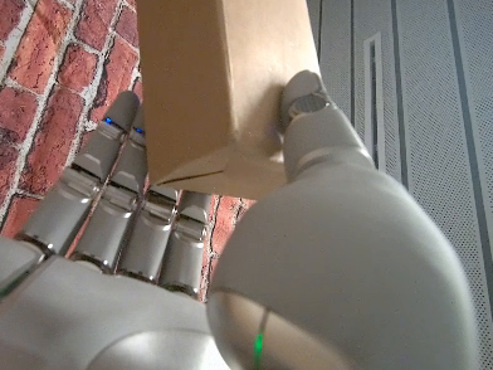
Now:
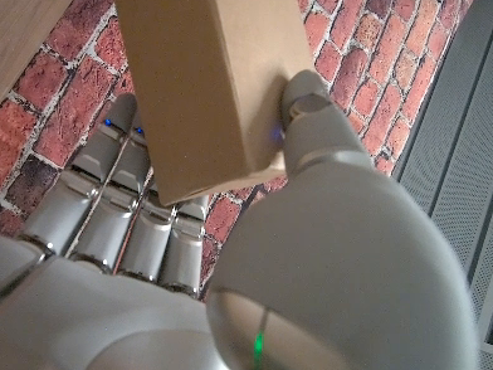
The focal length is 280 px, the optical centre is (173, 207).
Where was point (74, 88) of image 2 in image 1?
out of view
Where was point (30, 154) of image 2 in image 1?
out of view
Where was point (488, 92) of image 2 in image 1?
[328, 72]
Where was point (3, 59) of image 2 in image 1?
out of view
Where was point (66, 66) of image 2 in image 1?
out of view
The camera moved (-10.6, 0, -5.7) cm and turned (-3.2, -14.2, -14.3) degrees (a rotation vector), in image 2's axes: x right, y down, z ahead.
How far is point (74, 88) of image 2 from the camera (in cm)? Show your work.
Same point in image 1: out of view, so can't triangulate
Depth ≈ 48.7 cm
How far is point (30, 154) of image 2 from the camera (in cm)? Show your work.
Same point in image 1: out of view, so can't triangulate
Depth ≈ 46.3 cm
